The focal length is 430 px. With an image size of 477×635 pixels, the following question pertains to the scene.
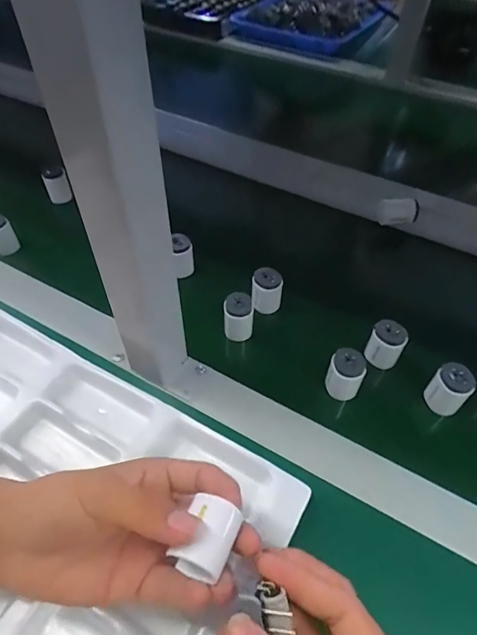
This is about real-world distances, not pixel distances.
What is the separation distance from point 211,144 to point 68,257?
0.311 meters

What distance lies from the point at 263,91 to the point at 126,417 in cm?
119.4

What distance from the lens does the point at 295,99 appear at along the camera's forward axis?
1.331 m

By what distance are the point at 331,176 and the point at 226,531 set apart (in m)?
0.503

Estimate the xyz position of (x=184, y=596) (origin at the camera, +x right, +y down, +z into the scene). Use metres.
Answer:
(-0.031, 0.159, 0.246)

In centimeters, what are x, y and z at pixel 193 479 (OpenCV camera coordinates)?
(-2.9, 10.4, 27.6)

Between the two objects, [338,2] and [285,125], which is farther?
[285,125]

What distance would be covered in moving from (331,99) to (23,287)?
4.062ft

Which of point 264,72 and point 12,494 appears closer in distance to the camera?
point 12,494

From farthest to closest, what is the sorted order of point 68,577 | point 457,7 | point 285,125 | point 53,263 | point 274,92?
1. point 285,125
2. point 274,92
3. point 457,7
4. point 53,263
5. point 68,577

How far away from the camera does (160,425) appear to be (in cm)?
34.9

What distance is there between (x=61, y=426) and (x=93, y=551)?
126 millimetres

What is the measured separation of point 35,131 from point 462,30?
814 millimetres

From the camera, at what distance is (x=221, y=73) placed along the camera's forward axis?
3.513 ft

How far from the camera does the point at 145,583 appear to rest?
25.2 cm

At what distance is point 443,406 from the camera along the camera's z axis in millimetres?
379

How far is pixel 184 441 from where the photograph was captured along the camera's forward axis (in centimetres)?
34.4

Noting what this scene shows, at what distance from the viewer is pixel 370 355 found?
411 mm

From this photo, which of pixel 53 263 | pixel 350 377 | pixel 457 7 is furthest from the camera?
pixel 457 7

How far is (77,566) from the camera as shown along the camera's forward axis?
249mm

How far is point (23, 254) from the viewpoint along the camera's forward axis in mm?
520

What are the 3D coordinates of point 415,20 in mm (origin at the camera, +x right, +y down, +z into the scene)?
(290, -485, 707)

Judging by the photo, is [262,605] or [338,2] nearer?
[262,605]
